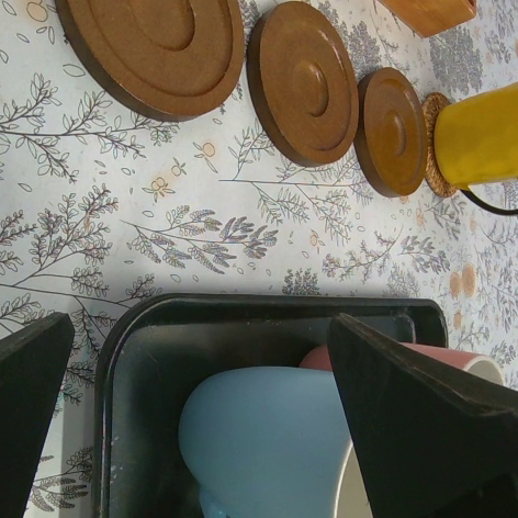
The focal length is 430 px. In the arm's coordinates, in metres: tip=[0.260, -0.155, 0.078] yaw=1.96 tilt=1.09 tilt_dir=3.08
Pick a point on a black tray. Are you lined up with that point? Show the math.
Black tray: at (173, 340)
Spot straight below the gripper: (132, 316)
Gap right in the image ≈ 0.037 m
Gap up in the image ≈ -0.015 m
Image right, in the arm's axes = (cos(yaw), sin(yaw)) = (cos(1.96), sin(1.96)) = (-0.379, 0.925)
Image up, in the arm's axes = (-sin(yaw), cos(yaw)) = (-0.925, -0.379)
Move = gap right · image right + gap up · image up = 0.037 · (-0.379, 0.925) + (-0.015) · (-0.925, -0.379) = (0.000, 0.040) m
New position = tip + move = (0.260, -0.155) + (0.000, 0.040) = (0.260, -0.115) m
Length of the move = √(0.000² + 0.040²) = 0.040 m
Lined up (within 0.02 m)? 0.040 ≥ 0.02, so no
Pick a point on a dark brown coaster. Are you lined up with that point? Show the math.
Dark brown coaster: at (166, 57)
Spot straight below the gripper: (132, 316)
Gap right in the image ≈ 0.025 m
Gap up in the image ≈ 0.129 m
Image right, in the arm's axes = (cos(yaw), sin(yaw)) = (cos(1.96), sin(1.96)) = (-0.379, 0.925)
Image up, in the arm's axes = (-sin(yaw), cos(yaw)) = (-0.925, -0.379)
Move = gap right · image right + gap up · image up = 0.025 · (-0.379, 0.925) + 0.129 · (-0.925, -0.379) = (-0.129, -0.026) m
New position = tip + move = (0.260, -0.155) + (-0.129, -0.026) = (0.131, -0.181) m
Length of the move = √((-0.129)² + (-0.026)²) = 0.132 m
Lined up (within 0.02 m)? 0.132 ≥ 0.02, so no
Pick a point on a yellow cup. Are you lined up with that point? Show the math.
Yellow cup: at (495, 136)
Spot straight below the gripper: (132, 316)
Gap right in the image ≈ 0.332 m
Gap up in the image ≈ 0.146 m
Image right, in the arm's axes = (cos(yaw), sin(yaw)) = (cos(1.96), sin(1.96)) = (-0.379, 0.925)
Image up, in the arm's axes = (-sin(yaw), cos(yaw)) = (-0.925, -0.379)
Move = gap right · image right + gap up · image up = 0.332 · (-0.379, 0.925) + 0.146 · (-0.925, -0.379) = (-0.261, 0.252) m
New position = tip + move = (0.260, -0.155) + (-0.261, 0.252) = (-0.001, 0.097) m
Length of the move = √((-0.261)² + 0.252²) = 0.363 m
Lined up (within 0.02 m)? 0.363 ≥ 0.02, so no
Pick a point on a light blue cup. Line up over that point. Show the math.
Light blue cup: at (266, 445)
Spot straight below the gripper: (132, 316)
Gap right in the image ≈ 0.034 m
Gap up in the image ≈ -0.051 m
Image right, in the arm's axes = (cos(yaw), sin(yaw)) = (cos(1.96), sin(1.96)) = (-0.379, 0.925)
Image up, in the arm's axes = (-sin(yaw), cos(yaw)) = (-0.925, -0.379)
Move = gap right · image right + gap up · image up = 0.034 · (-0.379, 0.925) + (-0.051) · (-0.925, -0.379) = (0.034, 0.051) m
New position = tip + move = (0.260, -0.155) + (0.034, 0.051) = (0.294, -0.104) m
Length of the move = √(0.034² + 0.051²) = 0.061 m
Lined up before moving (within 0.02 m)? 0.061 ≥ 0.02, so no
